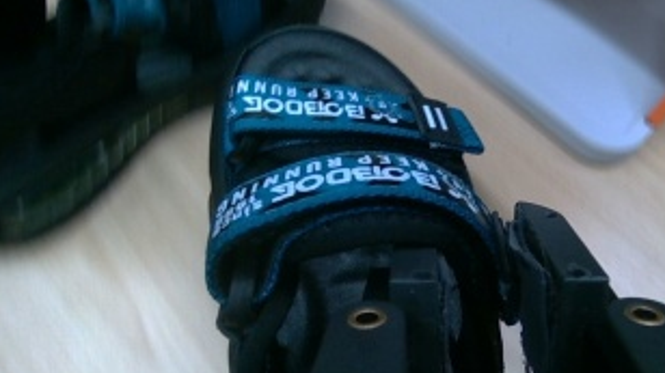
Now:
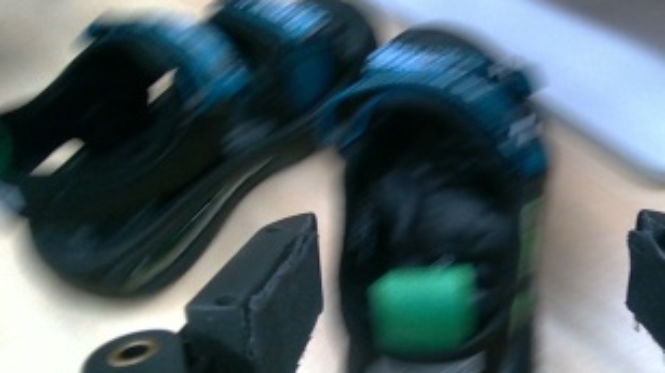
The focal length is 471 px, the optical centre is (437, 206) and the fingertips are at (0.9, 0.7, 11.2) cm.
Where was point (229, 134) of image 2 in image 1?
[139, 64]
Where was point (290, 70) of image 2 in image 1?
out of view
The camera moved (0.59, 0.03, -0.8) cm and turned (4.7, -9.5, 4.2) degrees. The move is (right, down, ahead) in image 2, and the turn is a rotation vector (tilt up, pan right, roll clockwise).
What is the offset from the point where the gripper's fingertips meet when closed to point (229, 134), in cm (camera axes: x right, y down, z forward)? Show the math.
In image 1: (139, 64)
Lens distortion: small
Without the rotation = (139, 64) rotated by (-4.7, 9.5, -4.2) degrees = (236, 132)
Parallax in x = 236 − 229 = 7 px, too small to triangulate
Depth by eye ≈ 20.4 cm
Right of the camera = (x − centre x) × depth ÷ focal length = (229 − 437) × 20.4 ÷ 471 = -9.0 cm
Down from the camera = (y − centre y) × depth ÷ focal length = (134 − 206) × 20.4 ÷ 471 = -3.1 cm
Offset = (right, down, depth) − fingertips = (-9.0, -3.1, 20.4) − (0.9, 0.7, 11.2) = (-9.9, -3.8, 9.2) cm
Would the fingertips close on that exact spot? no
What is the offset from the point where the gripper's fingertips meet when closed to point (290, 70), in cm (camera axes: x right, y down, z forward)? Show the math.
In image 1: out of view, so can't triangulate
Depth by eye ≈ 20.6 cm
Right of the camera = (x − centre x) × depth ÷ focal length = (290 − 437) × 20.6 ÷ 471 = -6.4 cm
Down from the camera = (y − centre y) × depth ÷ focal length = (70 − 206) × 20.6 ÷ 471 = -5.9 cm
Offset = (right, down, depth) − fingertips = (-6.4, -5.9, 20.6) − (0.9, 0.7, 11.2) = (-7.3, -6.6, 9.4) cm
Would the fingertips close on that exact spot? no
